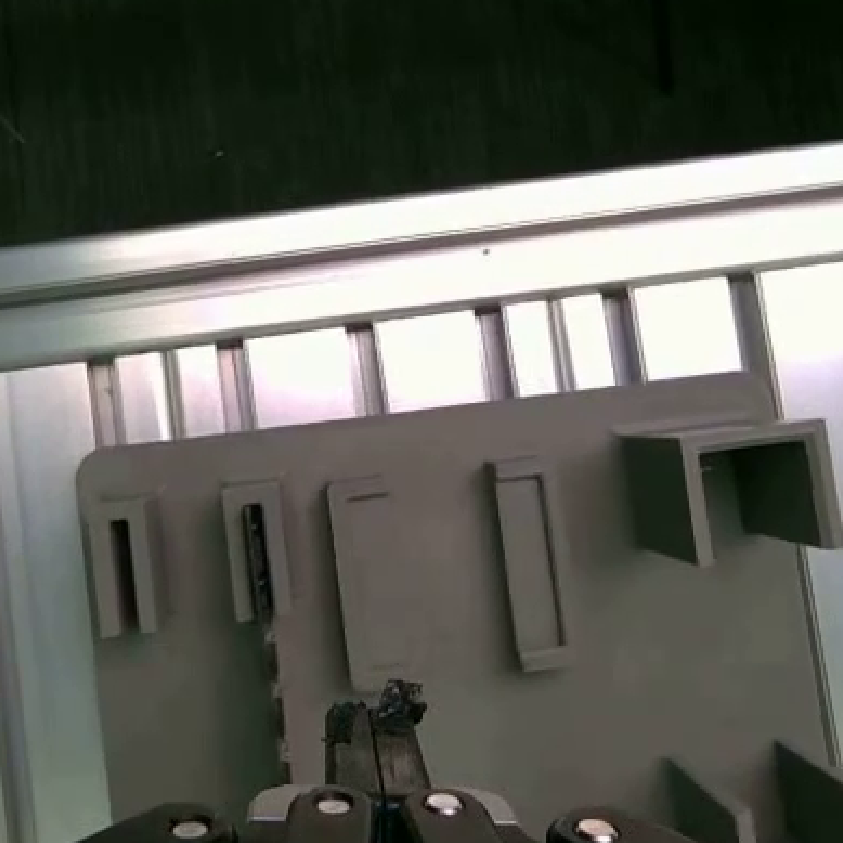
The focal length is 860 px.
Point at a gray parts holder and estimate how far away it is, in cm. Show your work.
Pixel: (577, 562)
Edge pixels: (103, 702), (809, 622)
Span in pixels = sqrt((809 - 103)^2 + (702 - 622)^2) = 711 px
Actual span: about 20.8 cm
Distance = focal length * actual span / span in pixels = 860 * 20.8 / 711 = 25.2 cm
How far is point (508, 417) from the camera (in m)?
0.252
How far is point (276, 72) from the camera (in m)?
1.086
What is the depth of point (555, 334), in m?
0.262
